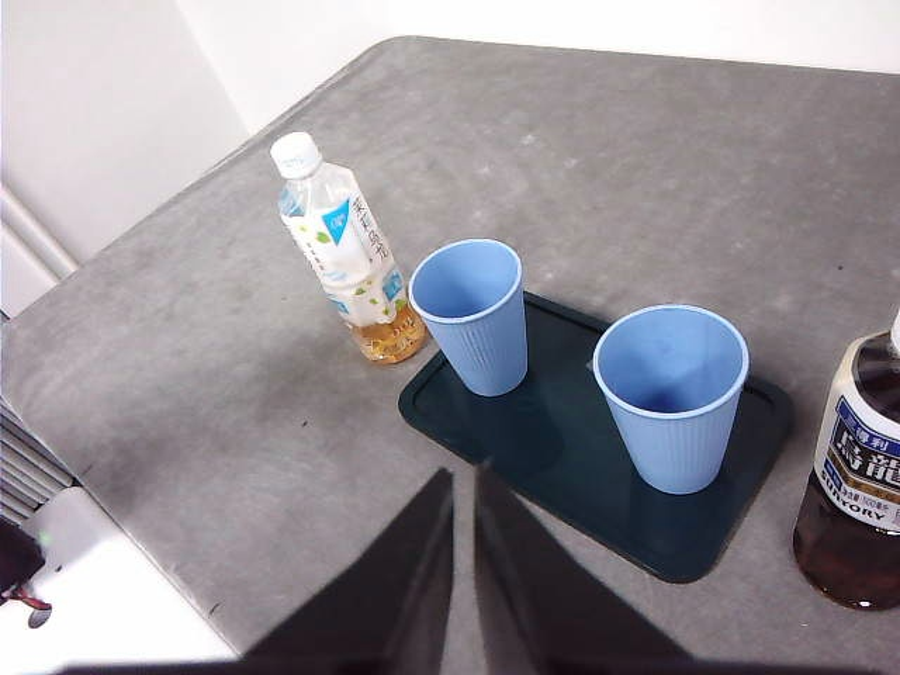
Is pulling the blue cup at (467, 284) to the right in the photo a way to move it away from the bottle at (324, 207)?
Yes
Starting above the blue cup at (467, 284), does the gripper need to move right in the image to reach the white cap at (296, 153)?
No
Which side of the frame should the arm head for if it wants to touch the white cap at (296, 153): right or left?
Left
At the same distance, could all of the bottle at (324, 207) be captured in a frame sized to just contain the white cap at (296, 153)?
No
